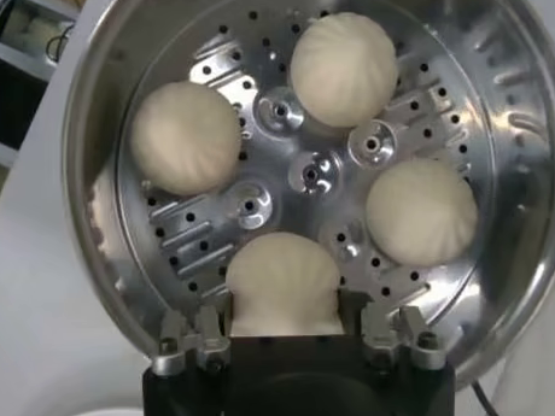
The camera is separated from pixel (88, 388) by 422 millimeters.
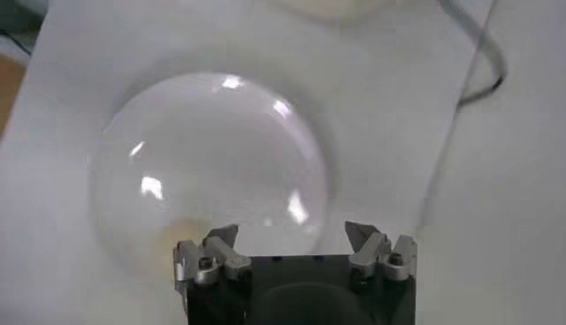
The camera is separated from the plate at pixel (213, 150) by 401 millimeters.
